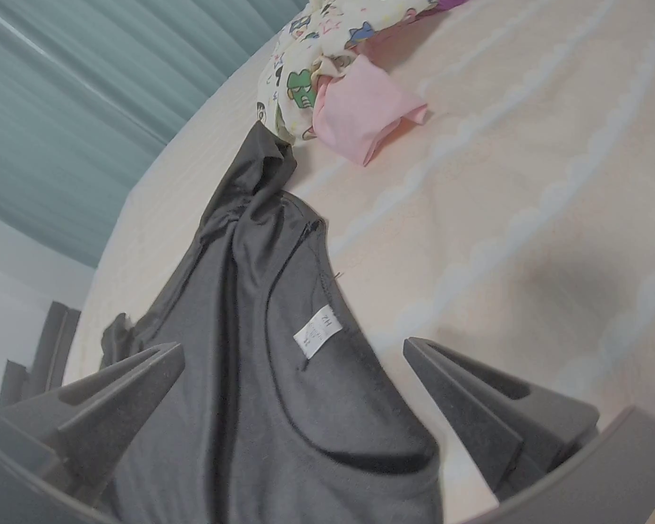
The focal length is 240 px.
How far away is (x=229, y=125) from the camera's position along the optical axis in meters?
0.471

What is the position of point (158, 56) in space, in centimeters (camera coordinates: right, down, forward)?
(-91.6, -112.7, 84.6)

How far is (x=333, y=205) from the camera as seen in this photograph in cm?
20.3

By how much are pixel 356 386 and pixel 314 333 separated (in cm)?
4.4

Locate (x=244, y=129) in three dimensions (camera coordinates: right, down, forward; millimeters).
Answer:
(-154, -252, 402)

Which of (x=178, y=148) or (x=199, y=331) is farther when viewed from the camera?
(x=178, y=148)

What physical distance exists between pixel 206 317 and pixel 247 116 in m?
0.405

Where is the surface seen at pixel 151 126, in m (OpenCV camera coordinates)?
(-1.101, -0.837, 1.130)

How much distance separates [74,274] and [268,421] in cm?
267.6

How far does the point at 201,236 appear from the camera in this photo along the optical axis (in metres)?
0.275

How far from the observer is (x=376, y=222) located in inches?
6.88

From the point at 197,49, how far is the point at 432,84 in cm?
147.8

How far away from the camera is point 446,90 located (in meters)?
0.179

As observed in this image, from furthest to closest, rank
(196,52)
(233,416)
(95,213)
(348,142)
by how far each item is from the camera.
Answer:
(95,213) > (196,52) > (348,142) > (233,416)

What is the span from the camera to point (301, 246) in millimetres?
198

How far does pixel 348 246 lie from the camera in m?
0.180

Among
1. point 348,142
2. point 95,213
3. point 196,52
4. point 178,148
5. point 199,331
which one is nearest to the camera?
point 348,142

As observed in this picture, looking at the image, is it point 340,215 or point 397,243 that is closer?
point 397,243

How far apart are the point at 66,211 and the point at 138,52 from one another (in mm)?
1423

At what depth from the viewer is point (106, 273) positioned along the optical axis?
633 mm

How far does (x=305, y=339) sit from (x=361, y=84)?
214 mm

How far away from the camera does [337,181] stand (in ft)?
0.694

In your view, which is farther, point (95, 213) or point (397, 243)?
point (95, 213)
